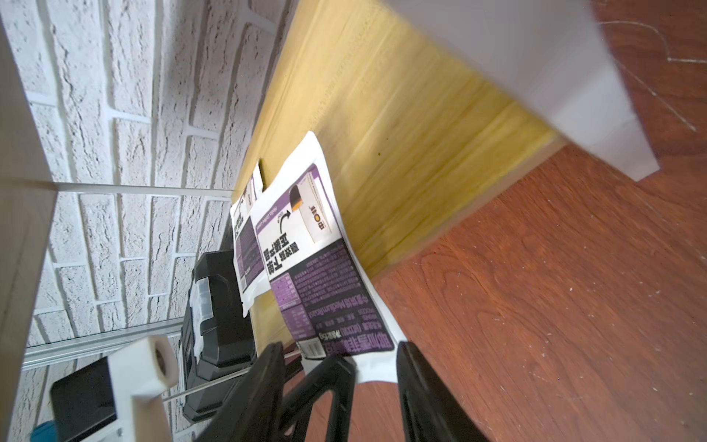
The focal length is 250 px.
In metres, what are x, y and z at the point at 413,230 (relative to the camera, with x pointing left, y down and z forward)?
(-0.031, 0.005, 0.106)

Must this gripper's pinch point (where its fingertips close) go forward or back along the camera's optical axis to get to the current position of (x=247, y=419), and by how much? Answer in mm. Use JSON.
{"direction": "back", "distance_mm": 28}

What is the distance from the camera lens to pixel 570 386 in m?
0.186

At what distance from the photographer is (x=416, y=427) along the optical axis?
6.3 centimetres

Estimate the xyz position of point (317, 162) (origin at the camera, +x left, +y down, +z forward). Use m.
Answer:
(0.015, -0.032, 0.159)

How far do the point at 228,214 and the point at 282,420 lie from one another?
49.1cm

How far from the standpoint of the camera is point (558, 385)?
19.1cm

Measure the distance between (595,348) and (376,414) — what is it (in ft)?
0.857

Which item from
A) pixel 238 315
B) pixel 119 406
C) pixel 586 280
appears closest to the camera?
pixel 119 406

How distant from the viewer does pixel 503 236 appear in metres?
0.223

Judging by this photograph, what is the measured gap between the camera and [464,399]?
0.245 meters

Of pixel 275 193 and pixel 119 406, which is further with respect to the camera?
pixel 275 193

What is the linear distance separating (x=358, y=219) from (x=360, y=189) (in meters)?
0.015

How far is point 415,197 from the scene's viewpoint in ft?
0.346

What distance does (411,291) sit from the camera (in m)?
0.297

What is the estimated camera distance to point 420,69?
10.6 centimetres

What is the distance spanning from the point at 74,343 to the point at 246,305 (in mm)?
721

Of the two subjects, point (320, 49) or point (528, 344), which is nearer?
point (320, 49)

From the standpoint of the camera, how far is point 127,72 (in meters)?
0.309

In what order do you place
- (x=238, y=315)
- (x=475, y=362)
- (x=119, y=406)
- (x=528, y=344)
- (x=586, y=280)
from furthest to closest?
(x=238, y=315)
(x=475, y=362)
(x=528, y=344)
(x=586, y=280)
(x=119, y=406)

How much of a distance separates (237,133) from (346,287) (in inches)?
14.69

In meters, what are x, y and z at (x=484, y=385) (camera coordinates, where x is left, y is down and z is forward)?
(-0.134, 0.147, 0.232)

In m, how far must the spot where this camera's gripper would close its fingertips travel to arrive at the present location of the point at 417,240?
0.053

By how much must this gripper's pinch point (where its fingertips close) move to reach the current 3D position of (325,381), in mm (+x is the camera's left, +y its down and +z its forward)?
(9, 30, 35)

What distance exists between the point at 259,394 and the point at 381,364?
63 mm

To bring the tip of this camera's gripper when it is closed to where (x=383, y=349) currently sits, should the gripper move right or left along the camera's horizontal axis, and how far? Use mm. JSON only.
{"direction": "right", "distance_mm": 19}
